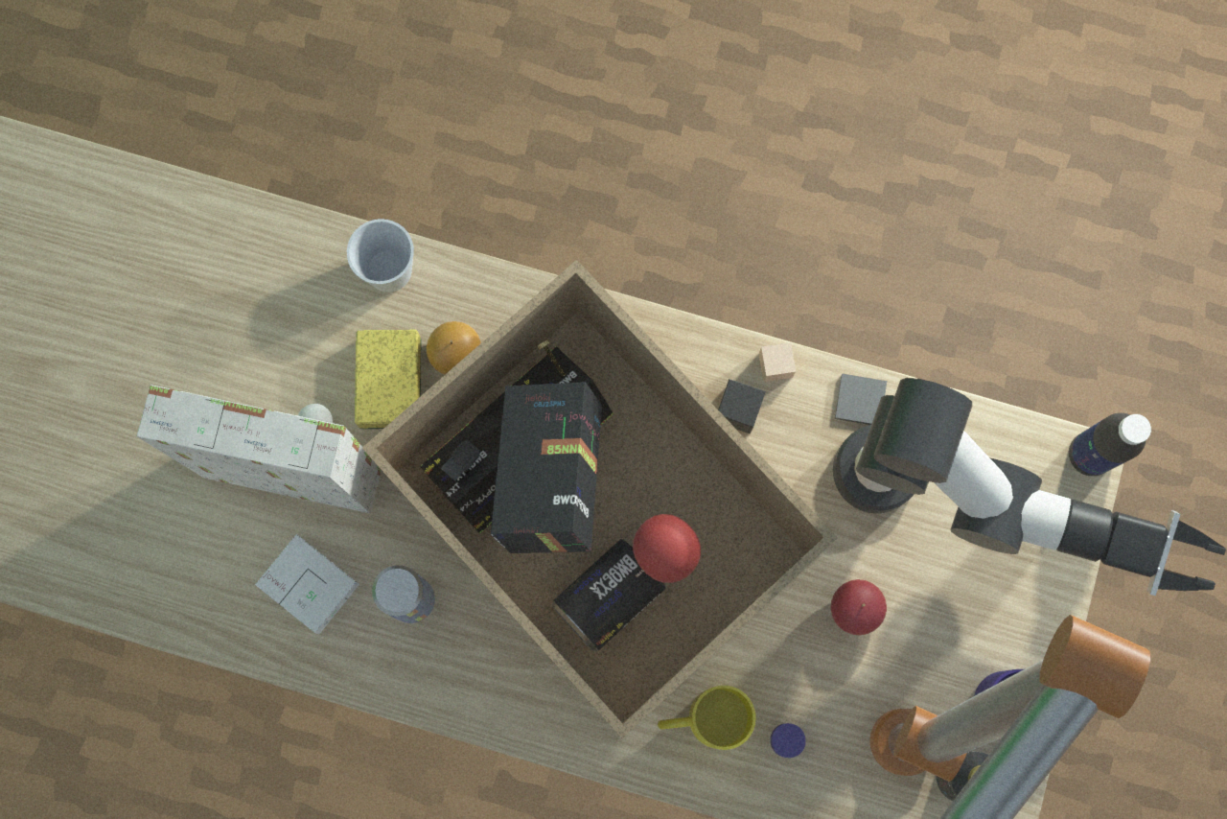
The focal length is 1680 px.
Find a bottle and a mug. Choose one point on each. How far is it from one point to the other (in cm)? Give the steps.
Bottle: at (1109, 443), depth ≈ 178.1 cm
Mug: at (718, 717), depth ≈ 185.0 cm
Difference across the image ≈ 51.2 cm
Depth difference = 185.0 − 178.1 = 6.9 cm
Total distance = √(difference across the image² + depth difference²) = √(51.2² + 6.9²) = 51.7 cm
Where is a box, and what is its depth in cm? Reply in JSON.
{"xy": [261, 448], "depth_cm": 162.6}
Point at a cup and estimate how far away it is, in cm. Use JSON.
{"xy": [381, 254], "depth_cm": 194.6}
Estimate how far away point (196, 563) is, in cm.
188.3
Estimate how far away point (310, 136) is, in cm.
290.1
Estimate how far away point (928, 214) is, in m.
2.879
